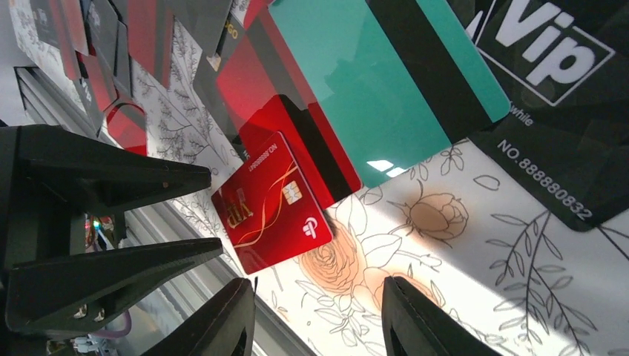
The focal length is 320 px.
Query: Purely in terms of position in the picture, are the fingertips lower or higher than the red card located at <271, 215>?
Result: lower
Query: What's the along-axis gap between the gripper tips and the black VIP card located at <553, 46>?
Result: 0.4 in
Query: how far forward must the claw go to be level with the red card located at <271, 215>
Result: 2.6 in
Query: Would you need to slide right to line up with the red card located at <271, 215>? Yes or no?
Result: no
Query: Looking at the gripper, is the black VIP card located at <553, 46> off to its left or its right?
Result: right
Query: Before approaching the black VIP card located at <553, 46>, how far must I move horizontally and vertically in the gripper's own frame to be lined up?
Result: right by 2.1 in, up by 2.7 in
